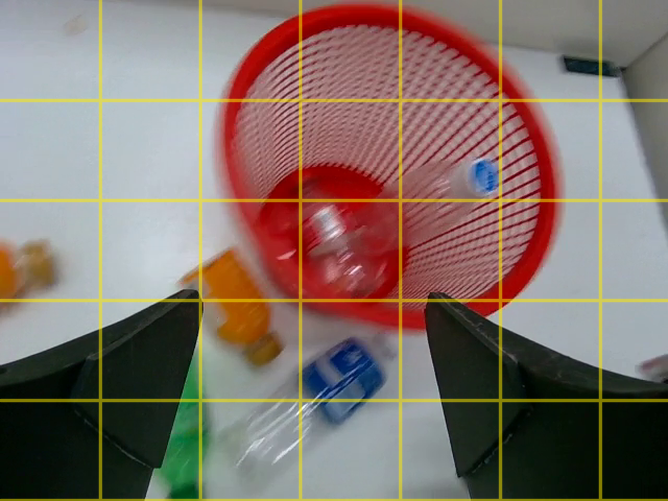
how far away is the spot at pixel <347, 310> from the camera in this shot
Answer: roughly 0.267 meters
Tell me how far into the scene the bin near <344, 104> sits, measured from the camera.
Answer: roughly 0.430 meters
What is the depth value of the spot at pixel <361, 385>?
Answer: roughly 0.397 meters
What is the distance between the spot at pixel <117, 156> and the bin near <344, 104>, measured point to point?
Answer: roughly 0.256 meters
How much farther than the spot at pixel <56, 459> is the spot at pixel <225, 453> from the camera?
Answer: roughly 0.328 meters
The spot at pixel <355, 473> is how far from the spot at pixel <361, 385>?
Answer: roughly 0.103 meters
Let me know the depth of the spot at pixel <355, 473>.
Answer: roughly 0.422 meters
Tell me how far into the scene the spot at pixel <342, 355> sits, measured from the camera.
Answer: roughly 0.401 meters
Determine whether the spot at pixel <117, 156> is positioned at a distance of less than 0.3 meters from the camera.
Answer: no
